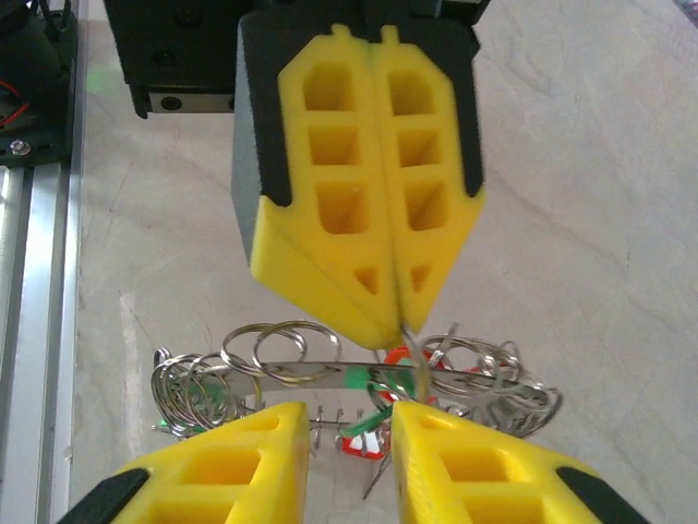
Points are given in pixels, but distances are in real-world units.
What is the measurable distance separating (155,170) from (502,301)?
12.37 inches

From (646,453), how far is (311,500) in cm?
23.4

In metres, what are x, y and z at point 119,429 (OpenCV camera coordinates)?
(-0.149, 0.110, 0.281)

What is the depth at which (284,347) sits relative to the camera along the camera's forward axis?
1.027 feet

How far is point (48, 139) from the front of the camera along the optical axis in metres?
0.369

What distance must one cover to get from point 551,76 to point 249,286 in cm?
39.6

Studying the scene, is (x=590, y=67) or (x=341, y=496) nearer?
(x=341, y=496)

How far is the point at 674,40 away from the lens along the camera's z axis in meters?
0.509

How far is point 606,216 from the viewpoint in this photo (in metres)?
0.385

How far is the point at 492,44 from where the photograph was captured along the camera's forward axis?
0.484 meters

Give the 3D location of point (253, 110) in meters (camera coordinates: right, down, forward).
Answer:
(-0.017, -0.028, 0.079)

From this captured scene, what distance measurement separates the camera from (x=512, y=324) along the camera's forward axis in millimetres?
332

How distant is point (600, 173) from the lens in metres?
0.408

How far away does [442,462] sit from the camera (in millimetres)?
66

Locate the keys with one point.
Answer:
(311,373)

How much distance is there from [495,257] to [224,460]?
32.4 cm

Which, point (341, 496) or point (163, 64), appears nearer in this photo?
point (163, 64)

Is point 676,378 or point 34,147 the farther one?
point 34,147
